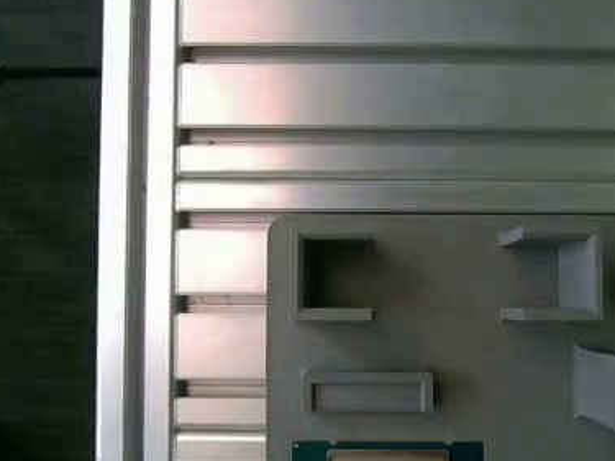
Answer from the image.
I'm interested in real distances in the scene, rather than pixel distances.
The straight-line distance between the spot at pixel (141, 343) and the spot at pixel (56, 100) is 103.4 centimeters.
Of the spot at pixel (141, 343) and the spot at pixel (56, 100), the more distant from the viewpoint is the spot at pixel (56, 100).
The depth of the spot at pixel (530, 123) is 30.9 centimeters.
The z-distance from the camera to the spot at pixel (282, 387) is 29.6 centimeters.
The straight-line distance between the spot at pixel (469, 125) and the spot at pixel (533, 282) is 8.0 centimeters.
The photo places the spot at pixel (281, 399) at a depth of 29.6 centimeters.
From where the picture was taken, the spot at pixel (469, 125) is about 31.0 centimeters away.
